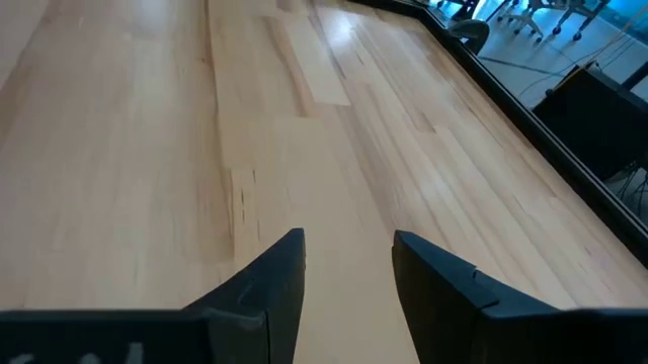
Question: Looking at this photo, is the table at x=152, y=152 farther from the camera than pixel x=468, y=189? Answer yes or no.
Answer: No

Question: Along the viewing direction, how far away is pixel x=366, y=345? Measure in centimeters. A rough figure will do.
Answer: 18cm

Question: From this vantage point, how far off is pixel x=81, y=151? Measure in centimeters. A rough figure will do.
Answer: 21cm

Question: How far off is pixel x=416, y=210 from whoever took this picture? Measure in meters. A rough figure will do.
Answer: 0.27m

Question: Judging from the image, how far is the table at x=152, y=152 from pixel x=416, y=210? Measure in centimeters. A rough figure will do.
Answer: 21cm

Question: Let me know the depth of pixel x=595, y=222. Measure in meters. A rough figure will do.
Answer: 0.35m

